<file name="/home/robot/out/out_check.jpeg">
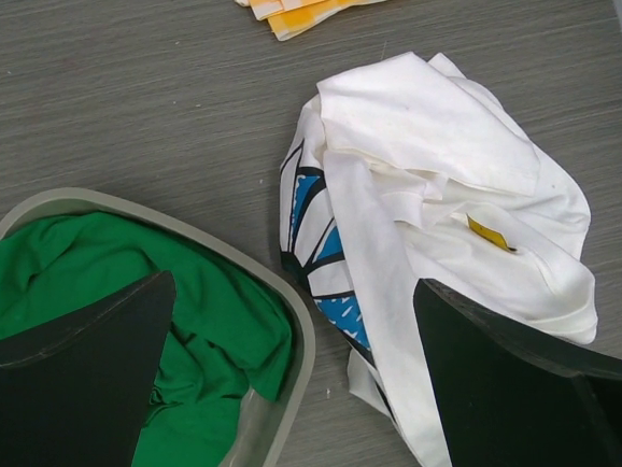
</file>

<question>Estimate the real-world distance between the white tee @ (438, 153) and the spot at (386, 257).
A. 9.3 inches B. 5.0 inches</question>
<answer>B. 5.0 inches</answer>
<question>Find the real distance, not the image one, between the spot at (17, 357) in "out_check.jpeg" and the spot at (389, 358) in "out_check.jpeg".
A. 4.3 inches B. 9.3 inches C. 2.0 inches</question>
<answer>B. 9.3 inches</answer>
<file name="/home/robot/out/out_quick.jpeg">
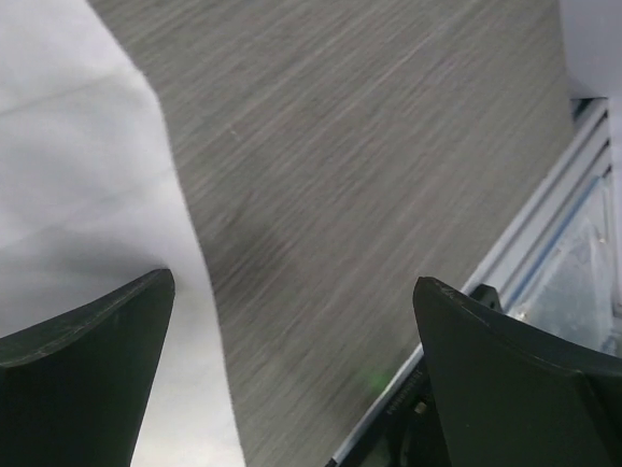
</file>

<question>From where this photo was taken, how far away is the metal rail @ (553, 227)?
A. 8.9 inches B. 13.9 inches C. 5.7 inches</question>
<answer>B. 13.9 inches</answer>
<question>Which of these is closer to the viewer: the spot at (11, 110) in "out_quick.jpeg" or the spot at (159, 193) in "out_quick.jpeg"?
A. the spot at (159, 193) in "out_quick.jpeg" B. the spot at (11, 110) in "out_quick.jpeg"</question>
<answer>B. the spot at (11, 110) in "out_quick.jpeg"</answer>
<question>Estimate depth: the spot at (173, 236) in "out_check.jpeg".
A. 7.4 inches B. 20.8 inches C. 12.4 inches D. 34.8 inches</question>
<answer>C. 12.4 inches</answer>
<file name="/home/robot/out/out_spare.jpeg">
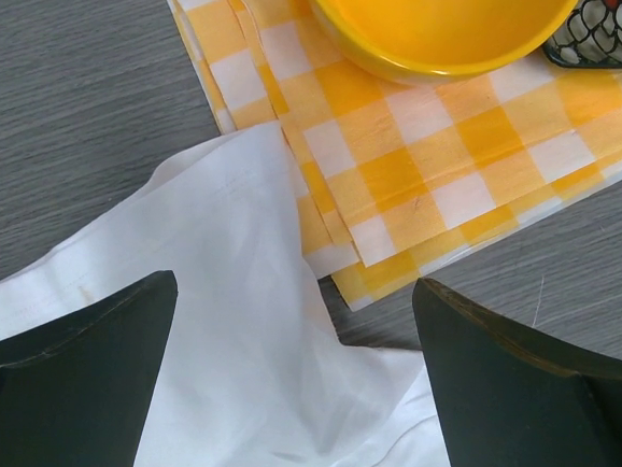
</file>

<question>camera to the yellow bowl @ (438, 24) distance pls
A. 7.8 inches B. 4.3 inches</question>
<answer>A. 7.8 inches</answer>
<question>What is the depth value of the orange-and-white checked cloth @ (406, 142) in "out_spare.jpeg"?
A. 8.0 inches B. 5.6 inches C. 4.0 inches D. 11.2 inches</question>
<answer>A. 8.0 inches</answer>
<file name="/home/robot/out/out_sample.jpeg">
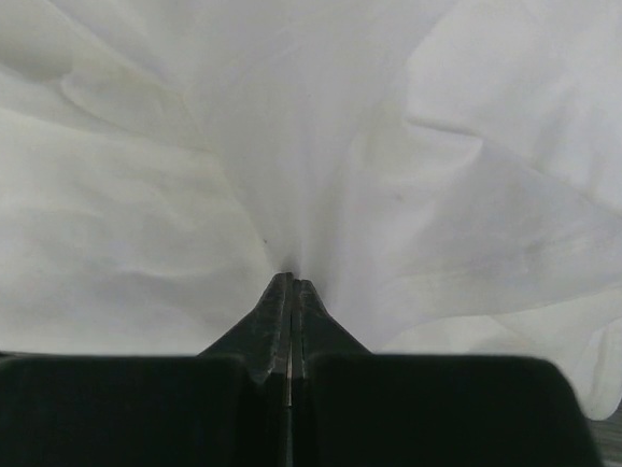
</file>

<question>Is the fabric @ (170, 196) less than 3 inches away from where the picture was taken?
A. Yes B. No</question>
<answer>B. No</answer>
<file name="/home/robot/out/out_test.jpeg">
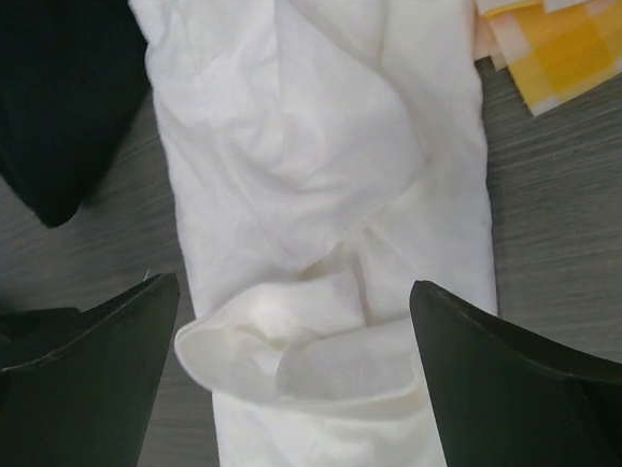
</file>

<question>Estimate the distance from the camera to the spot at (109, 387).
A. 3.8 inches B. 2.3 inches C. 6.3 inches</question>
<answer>A. 3.8 inches</answer>
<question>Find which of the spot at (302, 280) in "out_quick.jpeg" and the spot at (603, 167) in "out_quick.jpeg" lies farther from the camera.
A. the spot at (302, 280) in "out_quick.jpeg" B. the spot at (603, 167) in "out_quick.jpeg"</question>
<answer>B. the spot at (603, 167) in "out_quick.jpeg"</answer>
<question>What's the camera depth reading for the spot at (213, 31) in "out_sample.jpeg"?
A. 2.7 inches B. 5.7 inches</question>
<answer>B. 5.7 inches</answer>
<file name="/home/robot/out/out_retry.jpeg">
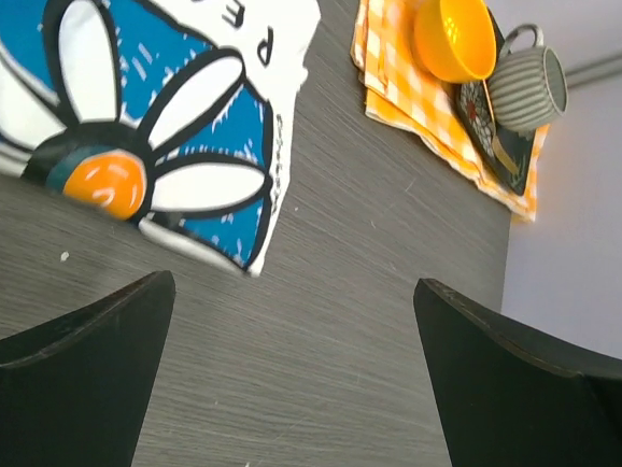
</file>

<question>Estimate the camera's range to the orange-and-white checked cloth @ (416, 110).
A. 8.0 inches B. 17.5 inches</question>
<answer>B. 17.5 inches</answer>
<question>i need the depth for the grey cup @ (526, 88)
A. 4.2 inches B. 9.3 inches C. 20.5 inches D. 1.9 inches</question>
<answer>C. 20.5 inches</answer>
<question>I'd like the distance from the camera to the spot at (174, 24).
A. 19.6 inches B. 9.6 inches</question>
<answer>B. 9.6 inches</answer>
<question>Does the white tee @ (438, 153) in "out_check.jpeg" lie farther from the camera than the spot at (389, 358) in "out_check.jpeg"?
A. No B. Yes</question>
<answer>B. Yes</answer>
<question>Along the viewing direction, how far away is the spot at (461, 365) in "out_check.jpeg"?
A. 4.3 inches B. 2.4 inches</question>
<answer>A. 4.3 inches</answer>
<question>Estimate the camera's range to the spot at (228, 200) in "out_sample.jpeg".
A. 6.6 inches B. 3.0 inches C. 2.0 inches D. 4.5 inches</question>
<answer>A. 6.6 inches</answer>
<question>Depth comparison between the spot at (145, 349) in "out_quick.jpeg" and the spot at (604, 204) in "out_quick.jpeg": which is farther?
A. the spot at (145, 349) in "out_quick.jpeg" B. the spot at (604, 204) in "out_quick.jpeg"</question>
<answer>B. the spot at (604, 204) in "out_quick.jpeg"</answer>
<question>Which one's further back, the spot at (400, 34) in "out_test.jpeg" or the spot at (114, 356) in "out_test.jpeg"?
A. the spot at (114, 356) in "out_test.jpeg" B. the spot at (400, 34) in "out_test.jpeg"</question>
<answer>B. the spot at (400, 34) in "out_test.jpeg"</answer>
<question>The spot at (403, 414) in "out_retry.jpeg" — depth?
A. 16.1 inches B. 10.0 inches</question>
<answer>A. 16.1 inches</answer>
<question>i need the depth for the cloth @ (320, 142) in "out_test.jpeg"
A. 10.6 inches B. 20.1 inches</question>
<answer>A. 10.6 inches</answer>
